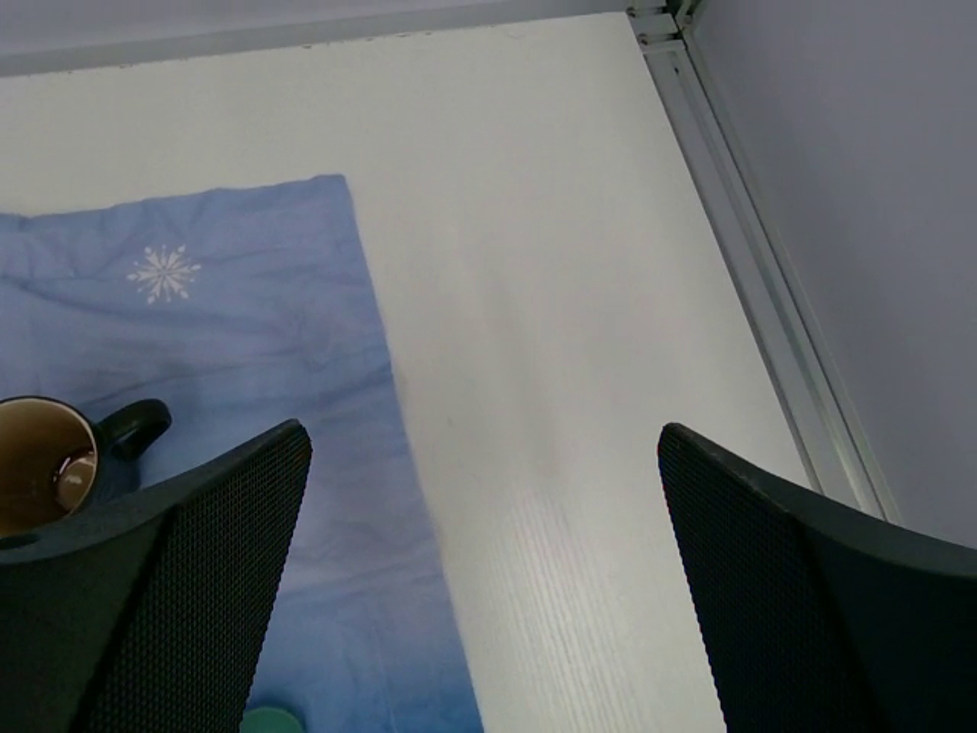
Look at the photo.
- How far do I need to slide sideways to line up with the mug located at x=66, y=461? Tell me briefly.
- For the mug located at x=66, y=461: 9.4 inches to the left.
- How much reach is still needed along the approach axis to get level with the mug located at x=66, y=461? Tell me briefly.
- Roughly 3.6 inches ahead of the tips.
